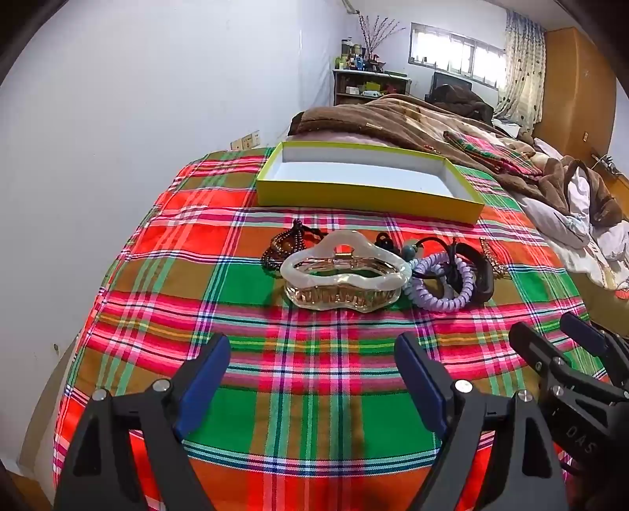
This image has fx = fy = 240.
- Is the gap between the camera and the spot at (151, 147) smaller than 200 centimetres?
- yes
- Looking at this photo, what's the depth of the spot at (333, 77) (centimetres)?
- It's 179.4 centimetres away.
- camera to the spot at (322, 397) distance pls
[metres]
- Its depth is about 0.133 metres.
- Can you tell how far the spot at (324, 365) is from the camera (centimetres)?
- Around 14.8 centimetres.
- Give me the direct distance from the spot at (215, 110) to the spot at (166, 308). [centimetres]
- I'd say 111.0 centimetres.
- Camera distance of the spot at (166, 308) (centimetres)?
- About 17.3 centimetres from the camera.
